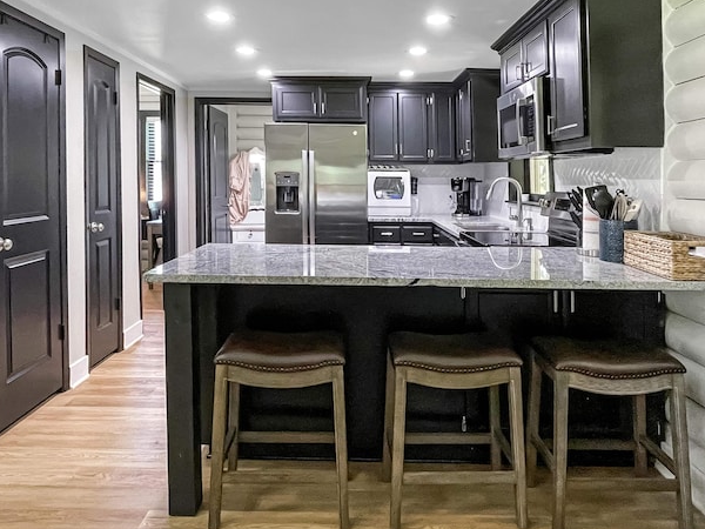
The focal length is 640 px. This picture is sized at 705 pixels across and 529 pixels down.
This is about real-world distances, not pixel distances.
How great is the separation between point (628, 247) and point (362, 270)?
103 cm

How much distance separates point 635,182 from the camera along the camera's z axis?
302 centimetres

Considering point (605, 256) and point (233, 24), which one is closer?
point (605, 256)

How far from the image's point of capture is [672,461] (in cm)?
222

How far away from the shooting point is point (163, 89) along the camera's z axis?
5695mm

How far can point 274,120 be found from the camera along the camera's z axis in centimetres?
586

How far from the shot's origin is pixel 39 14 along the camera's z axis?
138 inches

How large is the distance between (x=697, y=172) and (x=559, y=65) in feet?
3.49

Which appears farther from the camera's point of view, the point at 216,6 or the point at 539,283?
the point at 216,6

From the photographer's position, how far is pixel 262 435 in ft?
8.23

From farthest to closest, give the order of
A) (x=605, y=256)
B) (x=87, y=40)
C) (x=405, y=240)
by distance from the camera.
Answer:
1. (x=405, y=240)
2. (x=87, y=40)
3. (x=605, y=256)

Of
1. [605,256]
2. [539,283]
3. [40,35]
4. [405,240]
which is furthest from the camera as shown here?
[405,240]

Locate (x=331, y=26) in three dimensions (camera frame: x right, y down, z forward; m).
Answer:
(-0.13, -1.49, 4.00)

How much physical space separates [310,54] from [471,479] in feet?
11.9

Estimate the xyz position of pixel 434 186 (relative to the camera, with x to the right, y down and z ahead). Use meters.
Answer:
(0.84, -0.80, 6.57)

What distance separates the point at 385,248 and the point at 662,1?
1.64 meters

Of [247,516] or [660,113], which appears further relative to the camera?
[660,113]

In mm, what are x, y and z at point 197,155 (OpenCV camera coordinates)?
(-1542, -1085, 6356)

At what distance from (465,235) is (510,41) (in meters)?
1.29

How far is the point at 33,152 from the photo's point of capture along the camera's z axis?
3421 mm

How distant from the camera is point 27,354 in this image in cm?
339

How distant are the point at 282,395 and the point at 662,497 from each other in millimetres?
1529

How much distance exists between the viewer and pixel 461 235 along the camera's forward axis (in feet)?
14.8
